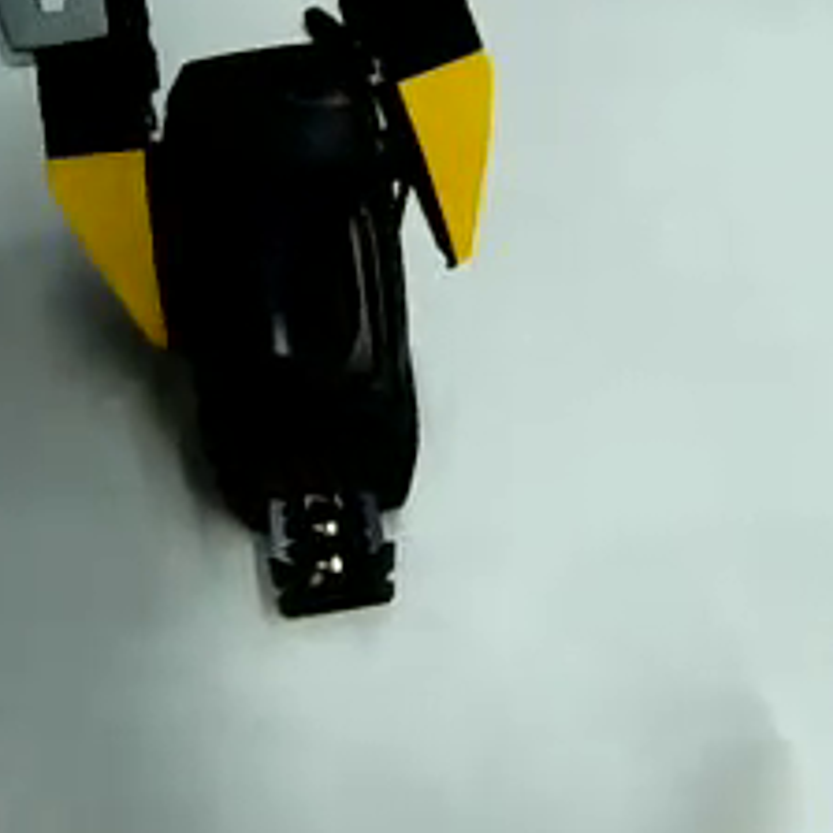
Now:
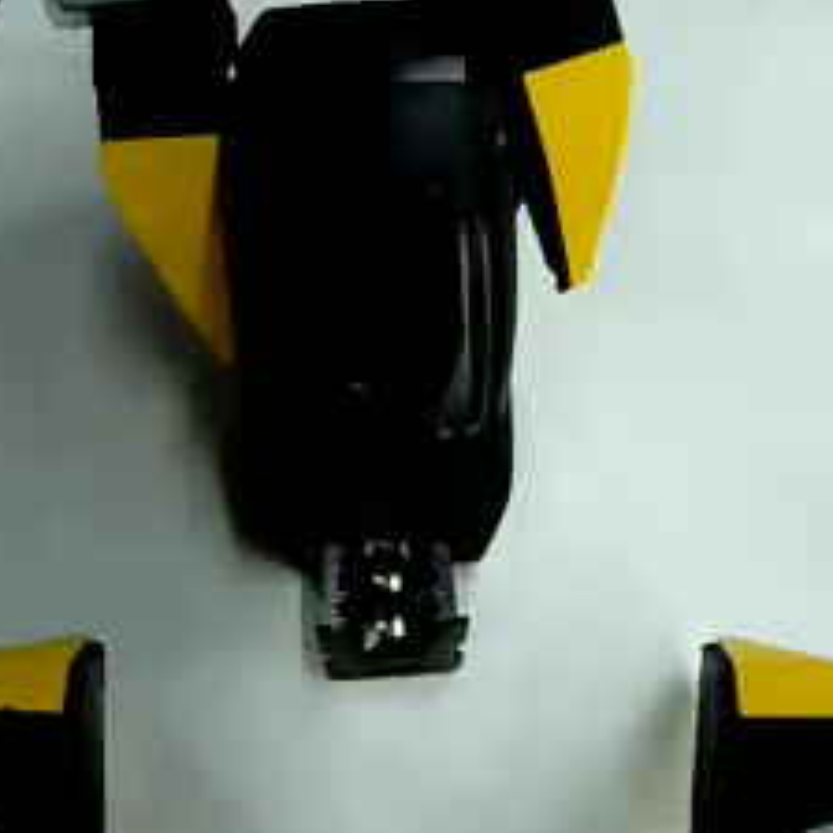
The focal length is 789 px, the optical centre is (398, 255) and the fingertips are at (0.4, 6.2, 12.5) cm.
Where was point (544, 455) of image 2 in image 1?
[456, 412]
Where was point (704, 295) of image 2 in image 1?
[594, 264]
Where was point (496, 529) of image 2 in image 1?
[412, 476]
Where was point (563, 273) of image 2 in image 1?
[449, 251]
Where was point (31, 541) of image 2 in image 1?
[10, 535]
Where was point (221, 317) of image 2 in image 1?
[156, 306]
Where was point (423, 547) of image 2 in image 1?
[353, 497]
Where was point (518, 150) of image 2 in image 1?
[398, 149]
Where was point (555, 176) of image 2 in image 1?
[432, 168]
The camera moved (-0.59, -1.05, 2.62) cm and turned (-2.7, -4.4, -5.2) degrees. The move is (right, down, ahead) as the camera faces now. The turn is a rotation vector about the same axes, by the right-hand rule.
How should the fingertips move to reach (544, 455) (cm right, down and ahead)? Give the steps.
Same point in image 1: (456, 412)
Lens distortion: small
With the camera's turn undone = (456, 412) rotated by (2.7, 4.4, 5.2) degrees = (504, 382)
Shift in y = 382 - 455 = -73 px
Pixels from centre = 382 - 255 = 127 px
Depth = (focal length * move down - pixels from centre * move ahead) / shift = (789 * (-1.05) - 127 * 2.62) / (-73) = (-828.45 - 332.74) / (-73) = -1161.19 / (-73) = 15.9 cm
Right of the camera ≈ 3.1 cm
Down from the camera ≈ 4.2 cm
Offset = (right, down, depth) - fingertips = (3.1, 4.2, 15.9) - (0.4, 6.2, 12.5) = (2.7, -2.0, 3.4) cm
Between the fingers? no
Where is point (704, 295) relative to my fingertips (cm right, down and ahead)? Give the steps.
Same point in image 1: (594, 264)
Lens distortion: too large to triangulate
Depth ≈ 18.7 cm
Right of the camera ≈ 7.7 cm
Down from the camera ≈ 1.0 cm
Offset = (right, down, depth) - fingertips = (7.7, 1.0, 18.7) - (0.4, 6.2, 12.5) = (7.3, -5.2, 6.2) cm
Between the fingers? no
